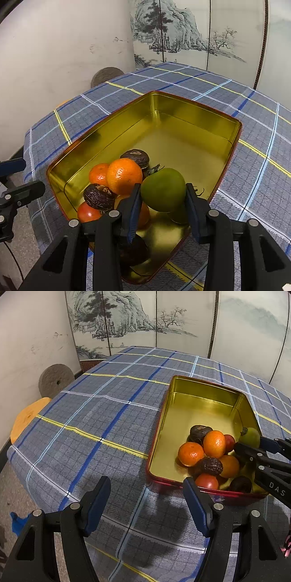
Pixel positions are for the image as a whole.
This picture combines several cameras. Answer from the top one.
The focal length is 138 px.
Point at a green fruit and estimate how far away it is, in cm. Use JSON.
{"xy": [163, 189], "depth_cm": 9.7}
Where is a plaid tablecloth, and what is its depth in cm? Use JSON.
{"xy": [275, 161], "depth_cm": 18.7}
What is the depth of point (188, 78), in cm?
42.2
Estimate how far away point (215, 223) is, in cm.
6.6
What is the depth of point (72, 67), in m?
1.040
